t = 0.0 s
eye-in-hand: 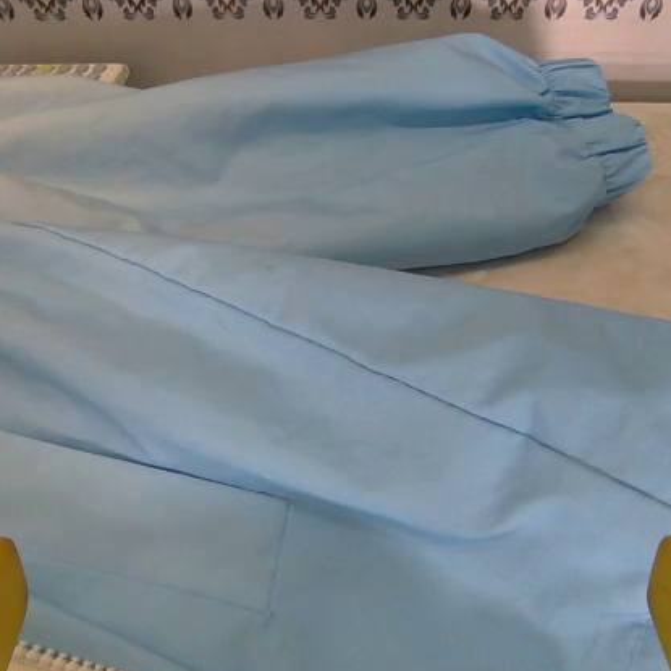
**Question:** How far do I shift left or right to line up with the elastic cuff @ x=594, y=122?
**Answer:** Right by 12.1 cm

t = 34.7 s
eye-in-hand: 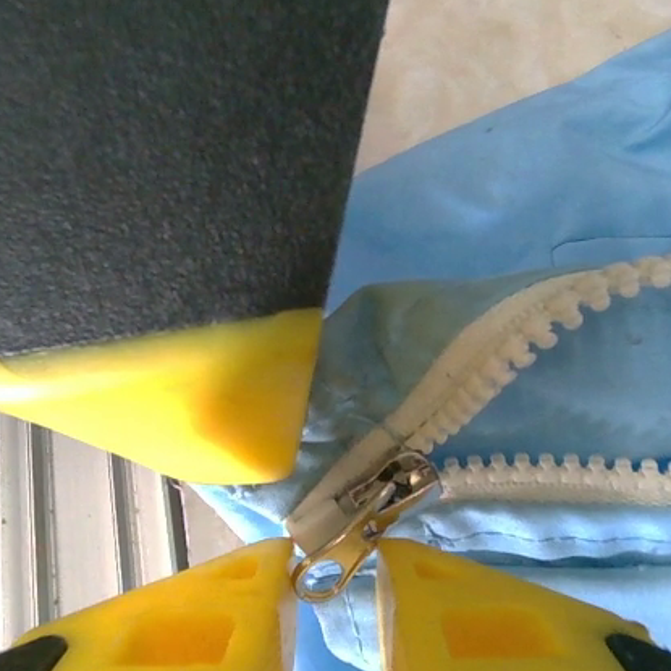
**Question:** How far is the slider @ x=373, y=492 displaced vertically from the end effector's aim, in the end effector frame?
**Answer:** Up by 0.6 cm

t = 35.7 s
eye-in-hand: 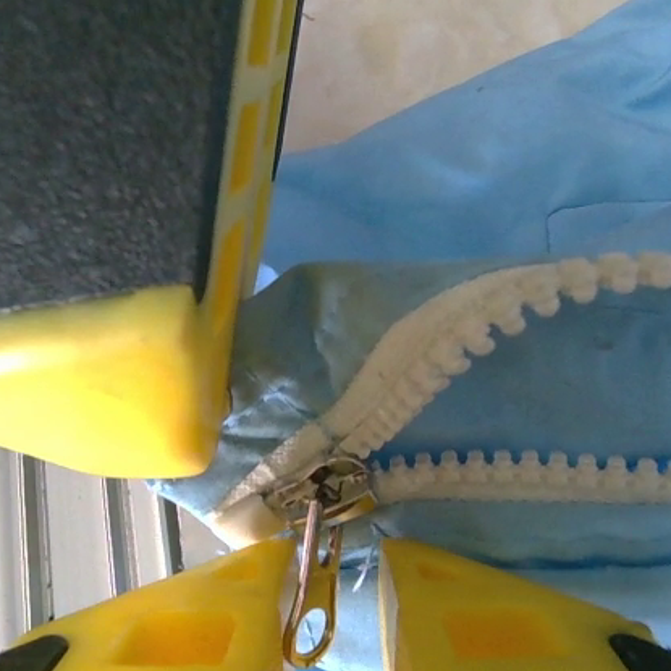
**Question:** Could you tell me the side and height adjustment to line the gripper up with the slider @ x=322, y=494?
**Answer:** Left by 0.2 cm, then up by 1.1 cm

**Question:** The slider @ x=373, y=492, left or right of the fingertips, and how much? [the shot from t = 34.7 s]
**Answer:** Right by 0.6 cm

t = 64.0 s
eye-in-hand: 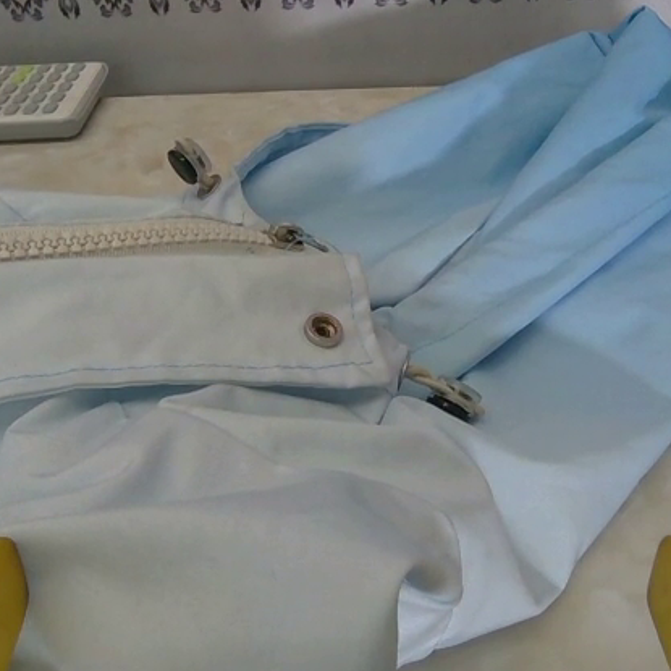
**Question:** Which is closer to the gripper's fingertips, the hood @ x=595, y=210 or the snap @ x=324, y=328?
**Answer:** The snap

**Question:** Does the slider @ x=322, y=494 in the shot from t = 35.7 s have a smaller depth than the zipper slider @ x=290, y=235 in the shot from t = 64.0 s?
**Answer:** Yes

